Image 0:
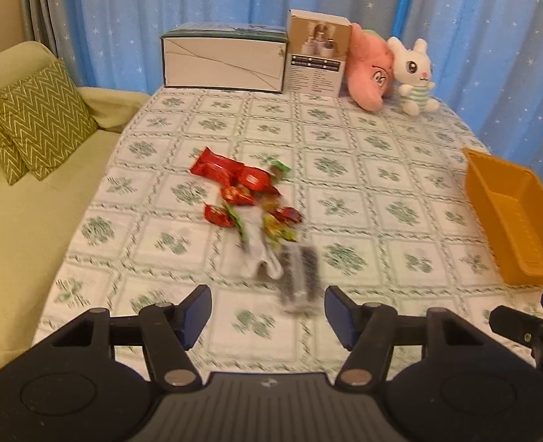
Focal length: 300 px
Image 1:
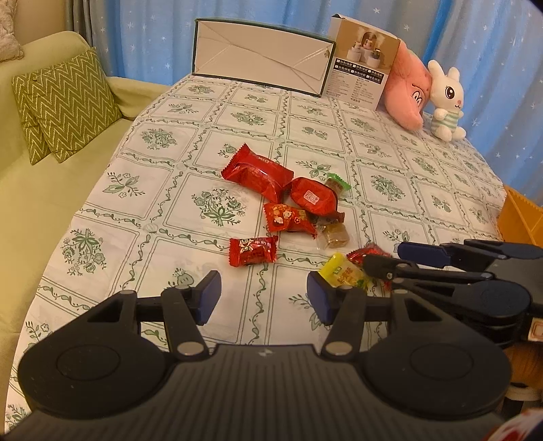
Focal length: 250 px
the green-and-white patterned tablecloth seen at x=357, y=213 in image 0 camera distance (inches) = 16.0
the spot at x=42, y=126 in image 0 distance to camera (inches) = 32.7
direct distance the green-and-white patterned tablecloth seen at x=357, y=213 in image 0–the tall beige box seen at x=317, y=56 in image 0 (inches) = 15.7
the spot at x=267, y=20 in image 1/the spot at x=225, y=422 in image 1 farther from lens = spot at x=267, y=20 in image 1
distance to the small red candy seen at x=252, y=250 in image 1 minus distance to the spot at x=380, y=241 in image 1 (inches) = -2.1
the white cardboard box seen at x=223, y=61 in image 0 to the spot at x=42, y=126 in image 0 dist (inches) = 30.6
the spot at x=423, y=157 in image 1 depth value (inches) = 15.5
